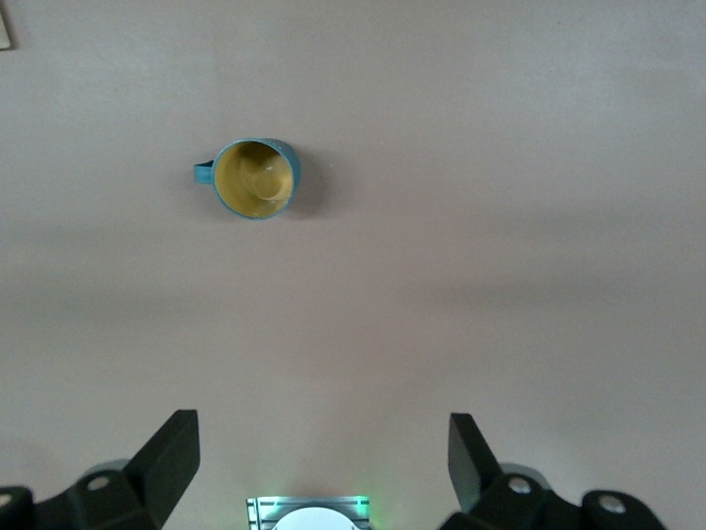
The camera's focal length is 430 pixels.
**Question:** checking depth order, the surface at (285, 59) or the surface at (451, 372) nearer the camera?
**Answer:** The surface at (285, 59).

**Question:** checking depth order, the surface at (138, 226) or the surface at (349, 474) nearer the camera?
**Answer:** The surface at (138, 226).

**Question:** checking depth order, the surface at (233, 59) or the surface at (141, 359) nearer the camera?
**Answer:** The surface at (233, 59).

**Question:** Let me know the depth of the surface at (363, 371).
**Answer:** Approx. 0.605 metres.

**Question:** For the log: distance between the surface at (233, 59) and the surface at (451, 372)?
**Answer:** Approx. 0.490 metres.

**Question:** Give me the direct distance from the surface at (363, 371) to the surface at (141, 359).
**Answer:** Approx. 0.312 metres.

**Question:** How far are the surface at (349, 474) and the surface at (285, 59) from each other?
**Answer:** Approx. 0.592 metres.

